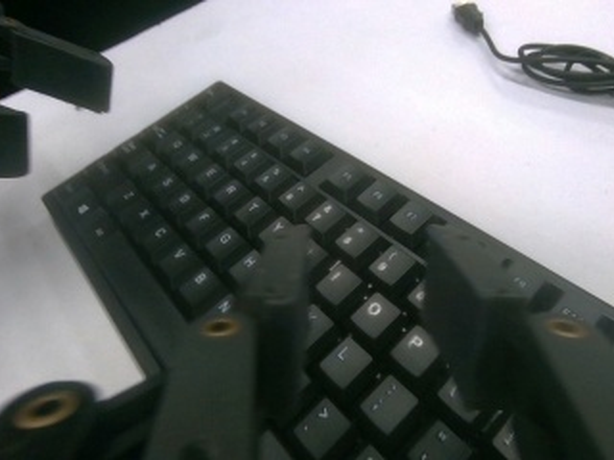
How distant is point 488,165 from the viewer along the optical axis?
0.661ft

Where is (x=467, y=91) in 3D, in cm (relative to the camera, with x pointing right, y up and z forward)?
(9.4, 8.2, 24.0)

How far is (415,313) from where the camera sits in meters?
0.139

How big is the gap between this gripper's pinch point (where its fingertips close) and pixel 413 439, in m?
0.054

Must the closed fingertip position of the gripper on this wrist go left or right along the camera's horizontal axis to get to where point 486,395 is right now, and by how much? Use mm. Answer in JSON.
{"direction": "right", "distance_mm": 18}

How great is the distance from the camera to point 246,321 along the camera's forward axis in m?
0.069

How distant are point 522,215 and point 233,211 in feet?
0.424

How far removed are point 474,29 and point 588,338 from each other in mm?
271

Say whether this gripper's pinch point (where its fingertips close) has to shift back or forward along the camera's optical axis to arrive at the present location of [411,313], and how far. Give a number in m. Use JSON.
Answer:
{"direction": "forward", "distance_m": 0.029}

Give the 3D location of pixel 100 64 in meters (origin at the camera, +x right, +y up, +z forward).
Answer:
(-0.087, 0.071, 0.181)

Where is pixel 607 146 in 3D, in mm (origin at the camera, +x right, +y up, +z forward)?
(145, 40, 193)

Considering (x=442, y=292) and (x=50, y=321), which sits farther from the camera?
(x=50, y=321)

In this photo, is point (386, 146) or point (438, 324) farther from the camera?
point (386, 146)

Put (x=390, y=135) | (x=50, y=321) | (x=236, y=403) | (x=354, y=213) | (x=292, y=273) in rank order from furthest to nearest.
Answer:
1. (x=390, y=135)
2. (x=50, y=321)
3. (x=354, y=213)
4. (x=292, y=273)
5. (x=236, y=403)

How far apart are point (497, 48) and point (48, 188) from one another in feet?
0.968

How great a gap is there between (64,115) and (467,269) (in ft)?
1.074

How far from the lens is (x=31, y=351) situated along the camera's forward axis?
0.190 m

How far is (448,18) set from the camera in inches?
11.60

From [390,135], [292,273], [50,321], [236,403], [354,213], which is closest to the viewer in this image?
[236,403]

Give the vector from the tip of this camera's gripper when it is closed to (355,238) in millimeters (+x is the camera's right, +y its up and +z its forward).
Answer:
(4, 5, 50)

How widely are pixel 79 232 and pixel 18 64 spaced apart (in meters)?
0.077

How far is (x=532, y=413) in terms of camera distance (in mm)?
62

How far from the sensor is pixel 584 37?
0.816ft

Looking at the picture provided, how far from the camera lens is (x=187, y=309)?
0.164 meters

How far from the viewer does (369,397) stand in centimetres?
12.5

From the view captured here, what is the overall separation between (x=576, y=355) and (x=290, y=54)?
292 millimetres

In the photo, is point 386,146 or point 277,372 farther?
point 386,146
